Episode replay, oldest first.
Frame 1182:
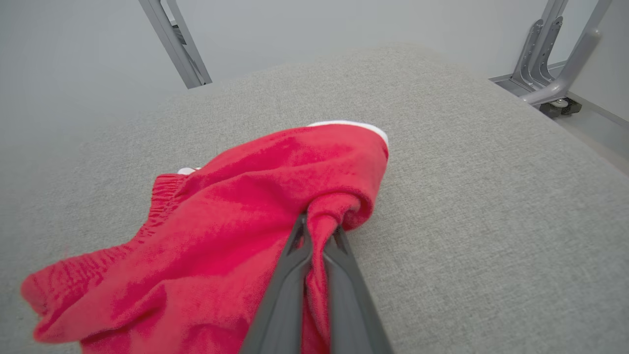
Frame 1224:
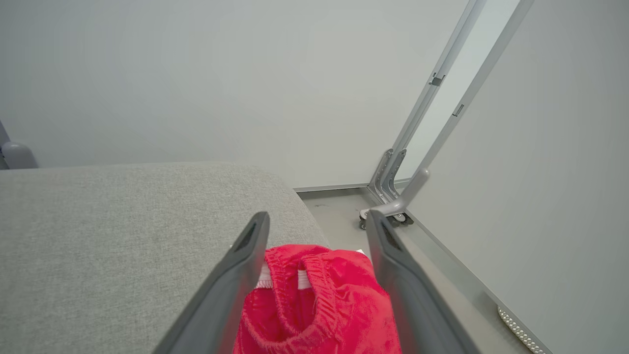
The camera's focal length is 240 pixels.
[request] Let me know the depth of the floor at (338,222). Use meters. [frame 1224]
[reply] 0.845
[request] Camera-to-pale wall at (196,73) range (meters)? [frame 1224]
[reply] 0.471
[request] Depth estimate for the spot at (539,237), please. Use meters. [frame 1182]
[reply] 0.130
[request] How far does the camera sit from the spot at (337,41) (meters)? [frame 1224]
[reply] 0.549
